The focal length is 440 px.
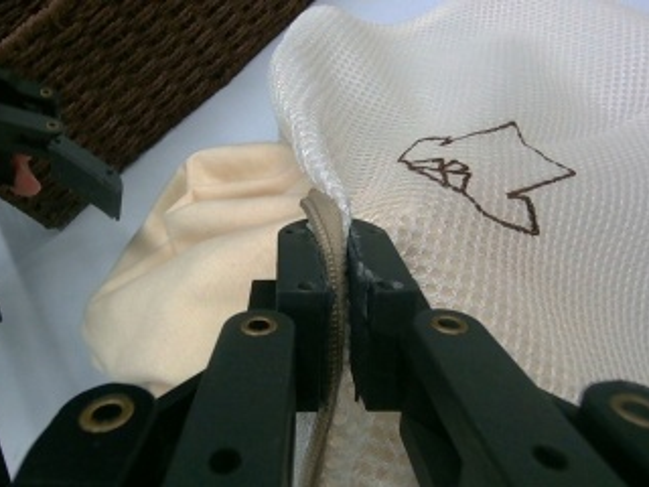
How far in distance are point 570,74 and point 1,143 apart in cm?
27.8

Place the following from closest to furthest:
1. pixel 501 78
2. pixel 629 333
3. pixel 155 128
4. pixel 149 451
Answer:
pixel 149 451 < pixel 629 333 < pixel 501 78 < pixel 155 128

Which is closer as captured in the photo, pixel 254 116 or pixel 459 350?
pixel 459 350

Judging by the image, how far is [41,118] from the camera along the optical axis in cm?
19.9

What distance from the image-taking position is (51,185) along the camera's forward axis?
1.067ft

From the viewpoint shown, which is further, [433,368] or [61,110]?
[61,110]

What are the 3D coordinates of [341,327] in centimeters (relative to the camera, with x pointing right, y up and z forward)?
(0.3, -1.8, 9.2)

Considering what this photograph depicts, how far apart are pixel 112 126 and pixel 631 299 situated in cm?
34.1

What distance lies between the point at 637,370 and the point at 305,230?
126mm

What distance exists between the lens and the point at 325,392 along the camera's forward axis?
0.269 ft

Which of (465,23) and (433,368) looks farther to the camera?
(465,23)

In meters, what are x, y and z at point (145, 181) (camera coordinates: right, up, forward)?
(-0.143, 0.049, 0.344)

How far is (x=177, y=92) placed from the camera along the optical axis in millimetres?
349

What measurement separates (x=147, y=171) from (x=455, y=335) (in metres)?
0.33

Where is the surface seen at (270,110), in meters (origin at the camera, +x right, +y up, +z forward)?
(-0.041, 0.101, 0.333)

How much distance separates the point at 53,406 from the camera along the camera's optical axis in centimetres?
26.2

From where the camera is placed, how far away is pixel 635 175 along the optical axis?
0.20 meters

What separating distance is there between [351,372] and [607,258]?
0.474 ft

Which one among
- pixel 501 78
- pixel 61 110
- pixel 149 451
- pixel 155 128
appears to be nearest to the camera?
pixel 149 451

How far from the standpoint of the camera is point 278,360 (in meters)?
0.06

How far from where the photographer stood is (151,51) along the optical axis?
1.051 feet

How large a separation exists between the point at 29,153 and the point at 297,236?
0.17m

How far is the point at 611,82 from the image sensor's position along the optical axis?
220 mm
